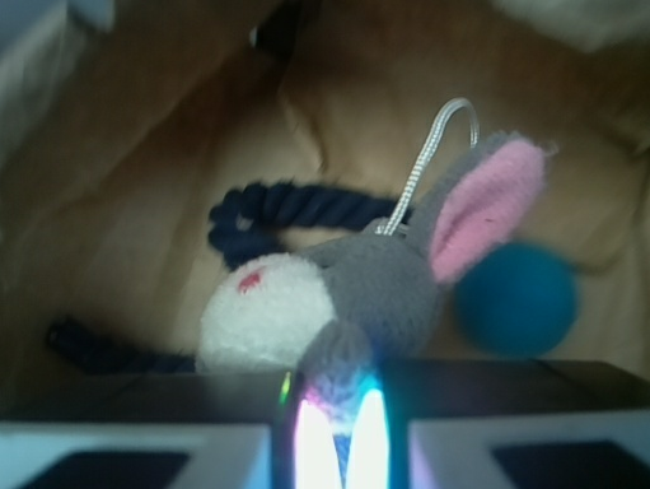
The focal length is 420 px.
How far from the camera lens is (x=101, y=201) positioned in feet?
0.484

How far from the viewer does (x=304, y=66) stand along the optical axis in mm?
176

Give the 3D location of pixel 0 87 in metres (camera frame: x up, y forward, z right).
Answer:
(0.032, 0.081, -0.067)

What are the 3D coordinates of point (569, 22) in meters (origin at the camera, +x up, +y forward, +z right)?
(0.046, 0.083, 0.050)

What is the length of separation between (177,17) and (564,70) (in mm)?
141

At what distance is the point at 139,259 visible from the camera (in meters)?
0.171

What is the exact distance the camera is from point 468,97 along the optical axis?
17.1 centimetres

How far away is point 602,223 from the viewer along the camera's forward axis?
0.517 feet

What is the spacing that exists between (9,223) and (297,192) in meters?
0.096

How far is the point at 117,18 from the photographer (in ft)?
0.303

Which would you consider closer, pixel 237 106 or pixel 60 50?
pixel 60 50

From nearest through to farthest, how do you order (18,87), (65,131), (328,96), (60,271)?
(18,87)
(65,131)
(60,271)
(328,96)

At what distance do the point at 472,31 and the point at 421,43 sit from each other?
0.066 feet

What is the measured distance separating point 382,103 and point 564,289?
10.3 centimetres

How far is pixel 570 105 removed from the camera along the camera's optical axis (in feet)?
0.531

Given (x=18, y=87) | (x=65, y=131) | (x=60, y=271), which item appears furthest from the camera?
(x=60, y=271)

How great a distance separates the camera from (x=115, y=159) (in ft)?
0.426

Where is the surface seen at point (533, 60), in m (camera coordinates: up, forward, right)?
(0.072, 0.161, 0.082)

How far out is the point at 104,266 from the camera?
16.1 cm

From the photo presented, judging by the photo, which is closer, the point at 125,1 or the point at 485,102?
the point at 125,1

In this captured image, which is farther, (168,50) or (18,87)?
(168,50)

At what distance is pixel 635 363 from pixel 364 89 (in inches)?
5.95

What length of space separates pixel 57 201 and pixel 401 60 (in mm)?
138
